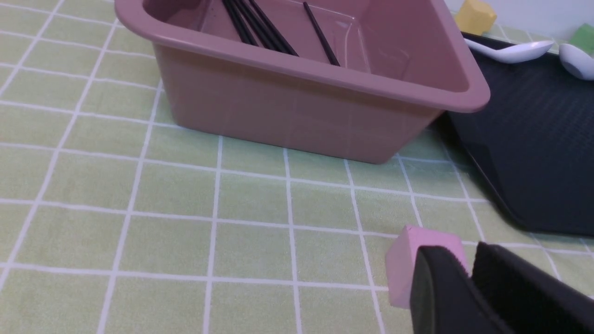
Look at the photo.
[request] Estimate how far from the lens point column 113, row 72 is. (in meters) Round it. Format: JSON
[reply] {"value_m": 0.31}
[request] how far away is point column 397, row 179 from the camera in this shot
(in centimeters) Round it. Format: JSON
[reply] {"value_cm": 32}
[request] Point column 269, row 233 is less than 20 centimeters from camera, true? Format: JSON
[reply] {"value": false}
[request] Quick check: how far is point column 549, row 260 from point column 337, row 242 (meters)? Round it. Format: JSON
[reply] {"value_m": 0.17}
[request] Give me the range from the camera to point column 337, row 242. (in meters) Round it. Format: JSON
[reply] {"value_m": 0.27}
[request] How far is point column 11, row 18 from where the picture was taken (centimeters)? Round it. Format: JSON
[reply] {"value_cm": 32}
